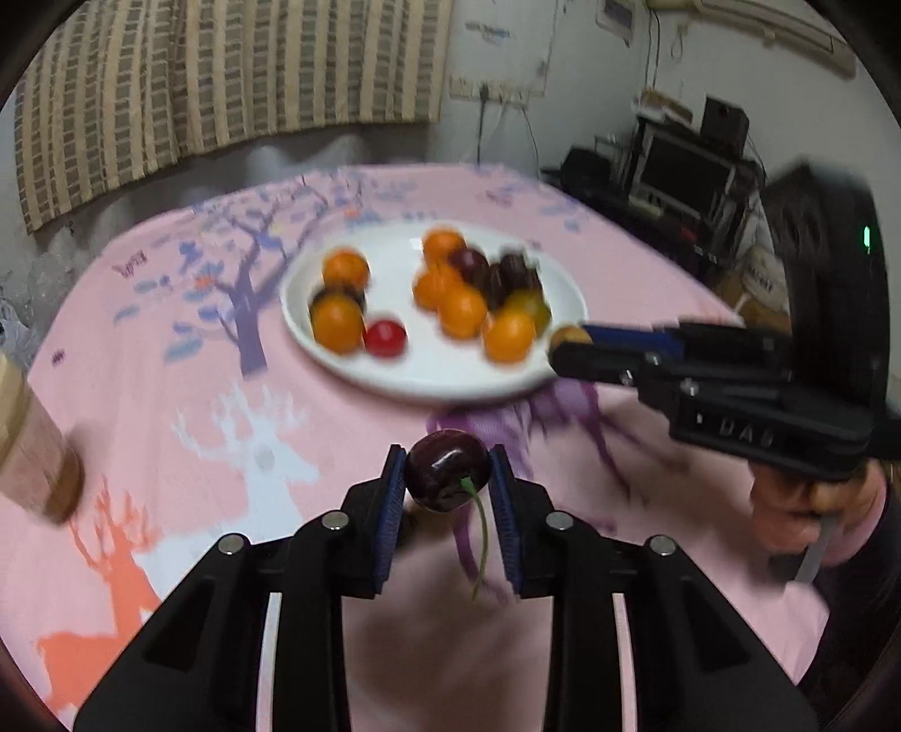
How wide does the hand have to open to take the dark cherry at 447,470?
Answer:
Roughly 3.0 cm
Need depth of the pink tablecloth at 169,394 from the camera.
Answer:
Roughly 20.4 cm
